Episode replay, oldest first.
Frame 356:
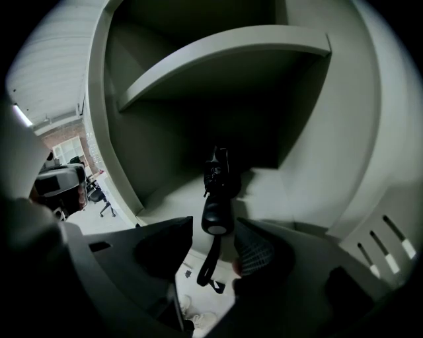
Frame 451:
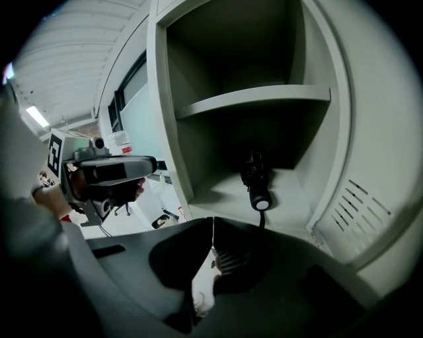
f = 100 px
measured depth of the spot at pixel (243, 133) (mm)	469
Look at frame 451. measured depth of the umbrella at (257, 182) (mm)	209
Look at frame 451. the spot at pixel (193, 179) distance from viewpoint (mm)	280
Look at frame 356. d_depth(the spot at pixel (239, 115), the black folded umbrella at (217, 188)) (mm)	208
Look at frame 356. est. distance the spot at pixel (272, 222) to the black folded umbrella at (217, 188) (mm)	97
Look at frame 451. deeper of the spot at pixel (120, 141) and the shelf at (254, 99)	spot at pixel (120, 141)
